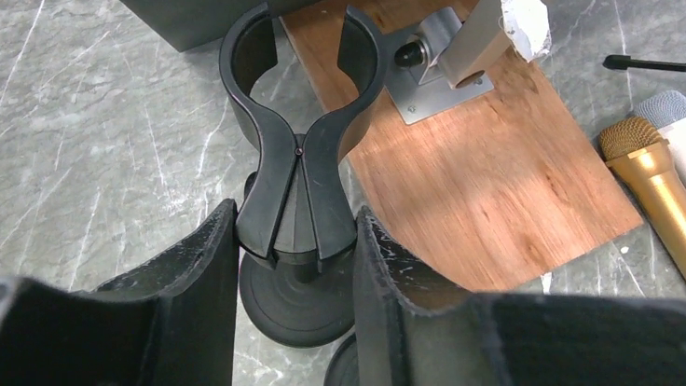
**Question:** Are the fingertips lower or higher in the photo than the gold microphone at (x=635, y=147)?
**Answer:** lower

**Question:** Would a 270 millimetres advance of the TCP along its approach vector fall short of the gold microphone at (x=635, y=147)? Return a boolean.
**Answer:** false

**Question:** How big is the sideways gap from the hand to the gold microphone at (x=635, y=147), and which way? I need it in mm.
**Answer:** right 285 millimetres

